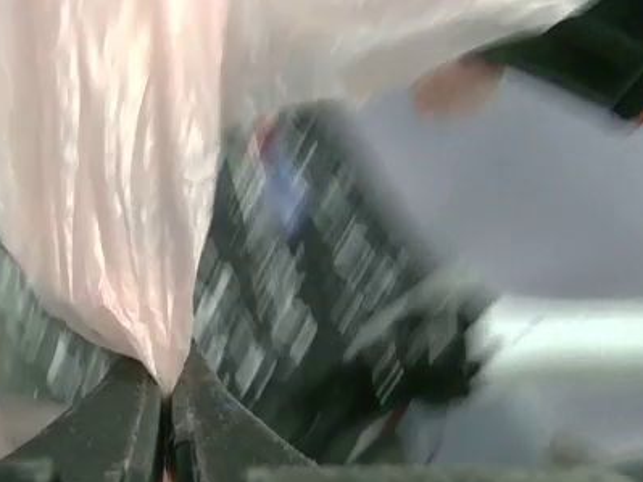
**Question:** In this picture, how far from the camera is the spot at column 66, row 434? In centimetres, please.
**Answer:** Approximately 8.4 centimetres.

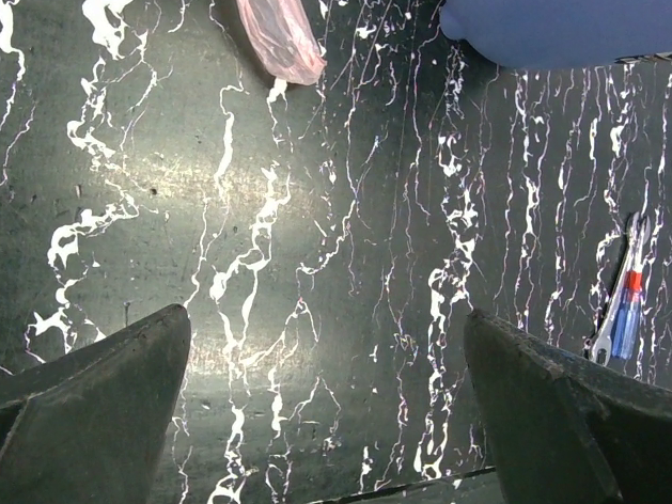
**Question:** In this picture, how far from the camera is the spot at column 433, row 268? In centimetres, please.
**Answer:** Approximately 45.7 centimetres.

